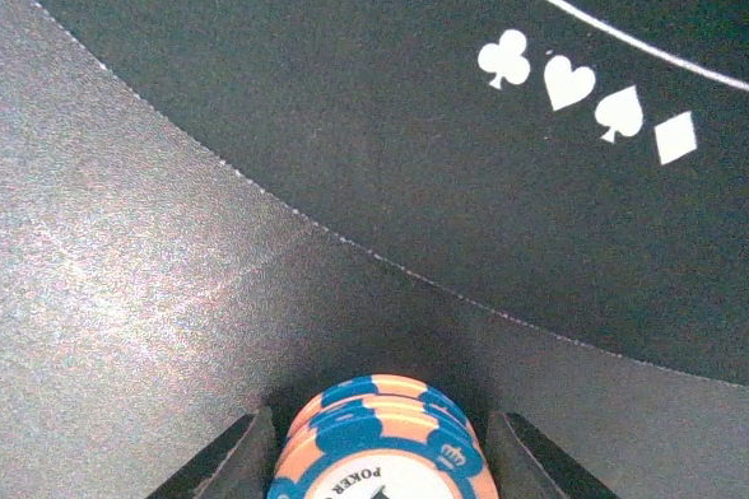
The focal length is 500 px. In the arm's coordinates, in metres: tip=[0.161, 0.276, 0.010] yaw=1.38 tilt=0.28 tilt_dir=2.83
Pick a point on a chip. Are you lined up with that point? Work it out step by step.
Chip: at (385, 488)
Where the gripper would land: (381, 439)
Gap right in the image ≈ 0.000 m
Gap up in the image ≈ 0.000 m
Image right, in the arm's axes = (cos(yaw), sin(yaw)) = (cos(1.38), sin(1.38)) = (0.190, 0.982)
Image up, in the arm's axes = (-sin(yaw), cos(yaw)) = (-0.982, 0.190)
Move = gap right × image right + gap up × image up = 0.000 × (0.190, 0.982) + 0.000 × (-0.982, 0.190) = (0.000, 0.000) m
New position = tip + move = (0.161, 0.276) + (0.000, 0.000) = (0.161, 0.276) m
Distance to move = √(0.000² + 0.000²) = 0.000 m
Lined up (within 0.02 m)? 0.000 < 0.02, so yes
